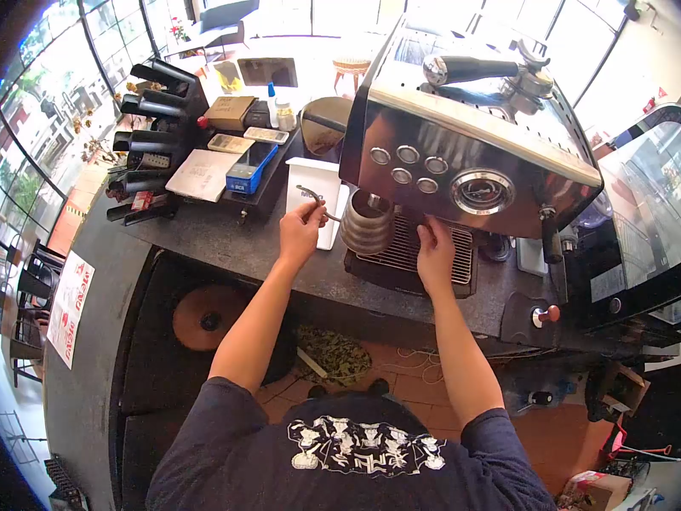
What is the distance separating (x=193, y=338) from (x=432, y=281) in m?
0.816

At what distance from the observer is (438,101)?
0.603ft

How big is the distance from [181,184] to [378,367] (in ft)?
4.277

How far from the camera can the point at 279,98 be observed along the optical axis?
628 mm

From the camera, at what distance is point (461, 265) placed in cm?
52.7

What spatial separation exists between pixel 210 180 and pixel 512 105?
0.697m

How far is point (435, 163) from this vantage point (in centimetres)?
22.4

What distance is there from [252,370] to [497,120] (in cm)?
44.3

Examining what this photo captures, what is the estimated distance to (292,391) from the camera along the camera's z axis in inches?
50.14

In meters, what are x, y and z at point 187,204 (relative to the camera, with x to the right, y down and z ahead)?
(-0.471, -0.156, 0.689)

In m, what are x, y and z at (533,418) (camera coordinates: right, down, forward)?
(1.056, 0.914, 0.938)

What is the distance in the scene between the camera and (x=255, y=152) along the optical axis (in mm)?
916

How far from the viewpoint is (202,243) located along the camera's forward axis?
67.7cm

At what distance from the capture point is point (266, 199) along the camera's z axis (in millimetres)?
689

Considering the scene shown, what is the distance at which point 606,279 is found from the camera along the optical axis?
41.1 centimetres

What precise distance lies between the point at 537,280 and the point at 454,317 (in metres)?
0.484

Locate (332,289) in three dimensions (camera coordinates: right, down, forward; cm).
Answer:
(-2.1, 8.2, 63.9)

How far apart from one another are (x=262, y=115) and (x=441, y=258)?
0.658m
